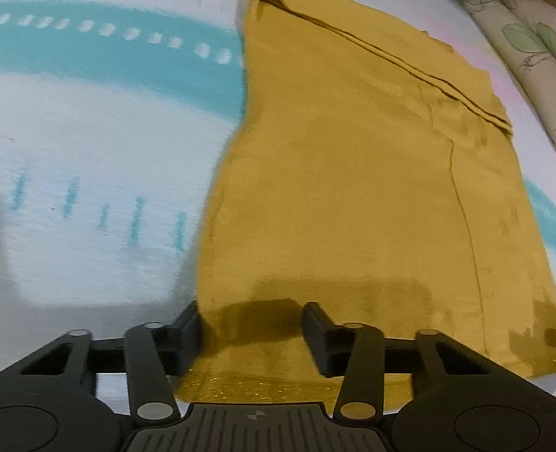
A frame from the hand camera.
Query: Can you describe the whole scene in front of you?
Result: A mustard yellow piece of clothing is spread out on a white fabric surface with teal bands and dashes. Dark gripper parts show along the bottom edge and cast shadows over the cloth. Part of a fabric with a leaf-like print is visible in the top right corner.
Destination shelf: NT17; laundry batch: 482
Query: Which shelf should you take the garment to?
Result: The garment should go to shelf NT17.
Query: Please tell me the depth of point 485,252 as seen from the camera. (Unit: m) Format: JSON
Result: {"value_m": 0.242}
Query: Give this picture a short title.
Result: Yellow garment laid on a bedsheet
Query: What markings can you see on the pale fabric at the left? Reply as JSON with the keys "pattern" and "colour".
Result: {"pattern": "solid band and rows of short dashes", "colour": "teal"}
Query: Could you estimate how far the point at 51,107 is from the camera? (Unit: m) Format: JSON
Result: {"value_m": 0.145}
